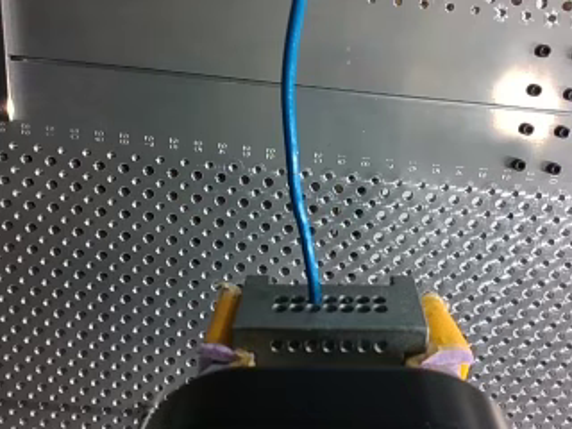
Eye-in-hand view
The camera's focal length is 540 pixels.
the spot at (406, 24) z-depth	0.42m
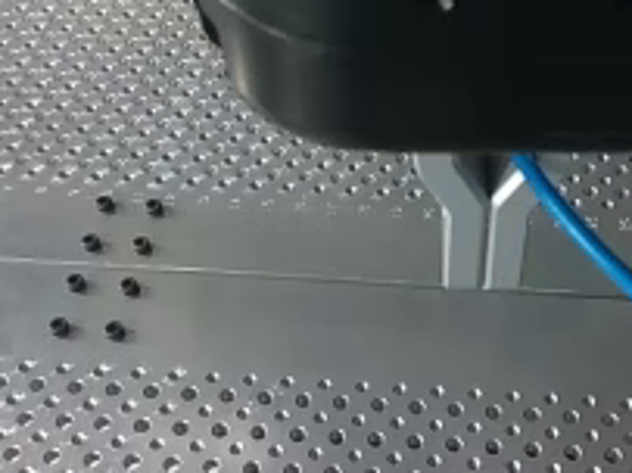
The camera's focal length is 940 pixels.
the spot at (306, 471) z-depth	0.48m
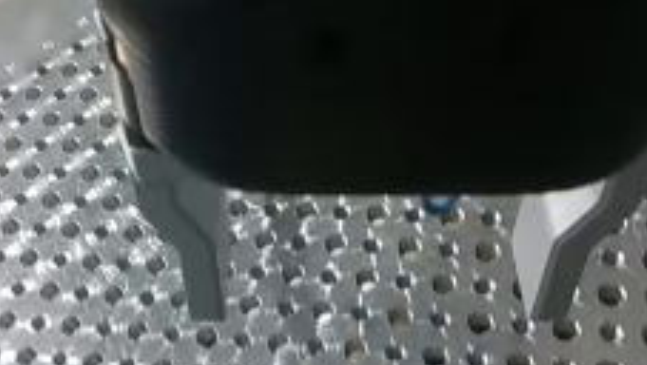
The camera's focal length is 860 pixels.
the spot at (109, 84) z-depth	0.40m
